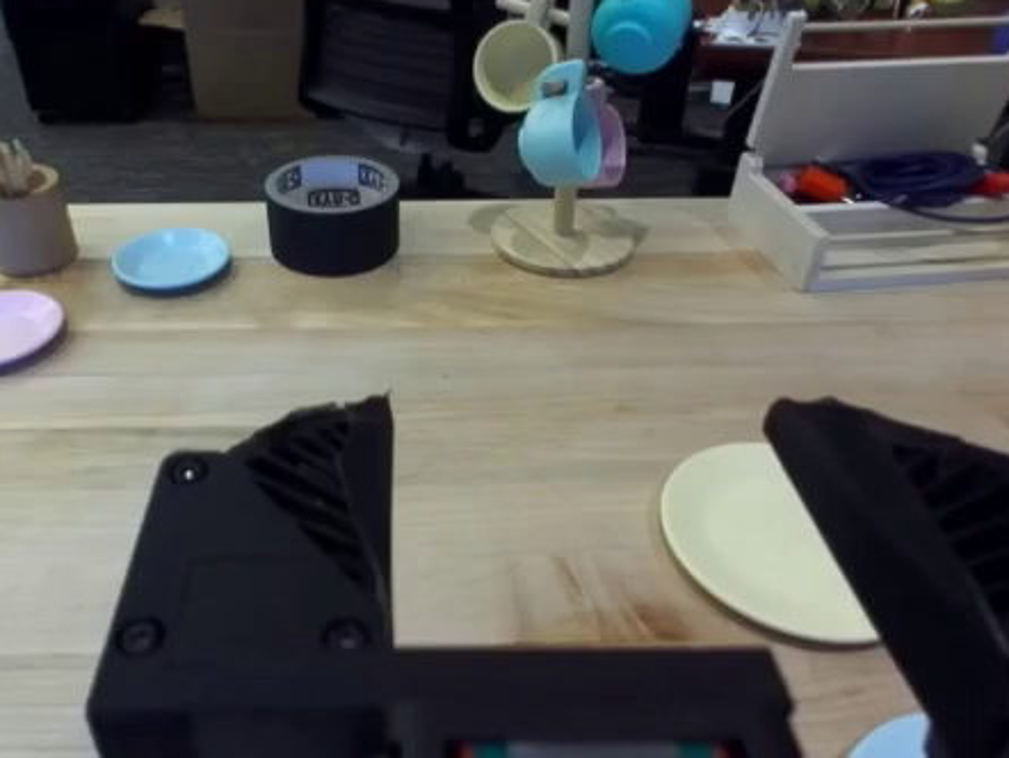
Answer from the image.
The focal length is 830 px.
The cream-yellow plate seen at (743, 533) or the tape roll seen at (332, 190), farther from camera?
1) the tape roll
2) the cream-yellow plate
1) the tape roll
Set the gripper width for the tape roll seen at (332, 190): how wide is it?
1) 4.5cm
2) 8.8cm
2) 8.8cm
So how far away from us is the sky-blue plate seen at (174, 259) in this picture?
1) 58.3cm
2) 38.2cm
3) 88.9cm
1) 58.3cm
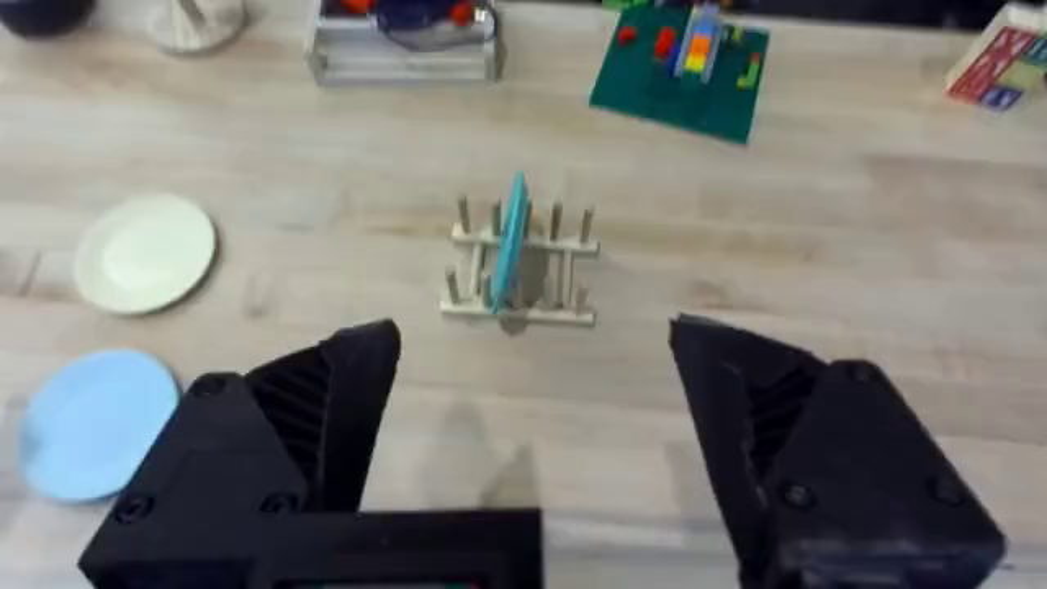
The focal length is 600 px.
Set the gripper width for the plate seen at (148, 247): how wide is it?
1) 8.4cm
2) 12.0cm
2) 12.0cm
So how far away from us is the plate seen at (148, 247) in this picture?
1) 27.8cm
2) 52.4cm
2) 52.4cm
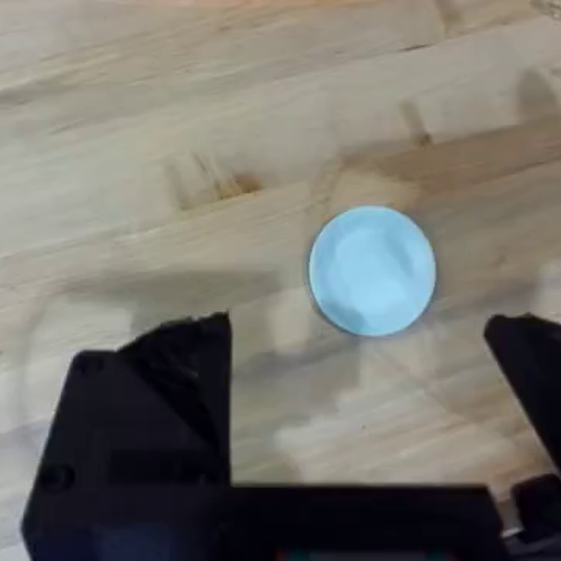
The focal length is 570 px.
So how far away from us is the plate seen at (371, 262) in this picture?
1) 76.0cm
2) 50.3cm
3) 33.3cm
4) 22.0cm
2) 50.3cm
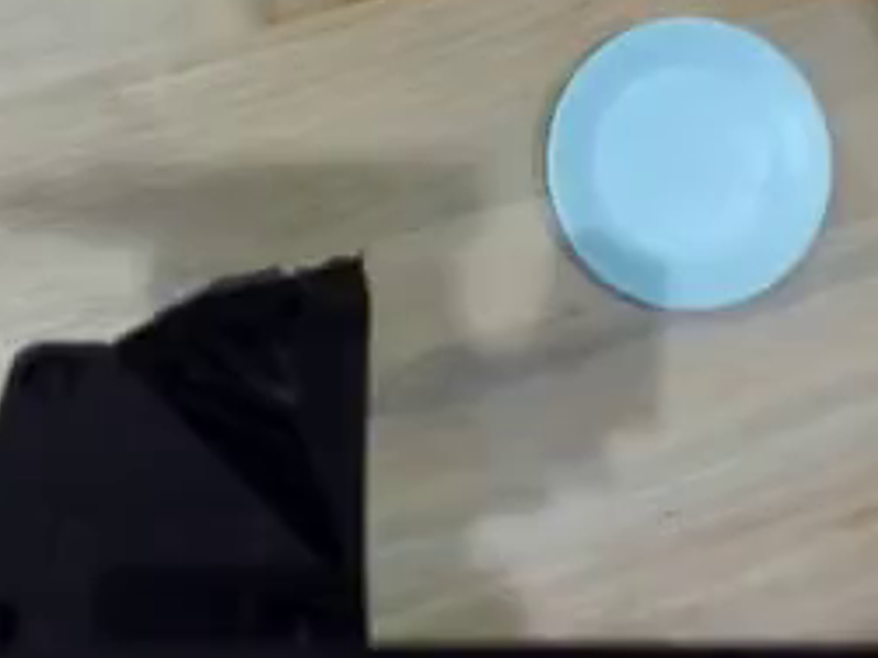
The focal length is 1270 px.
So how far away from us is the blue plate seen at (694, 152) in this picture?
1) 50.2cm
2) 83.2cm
1) 50.2cm
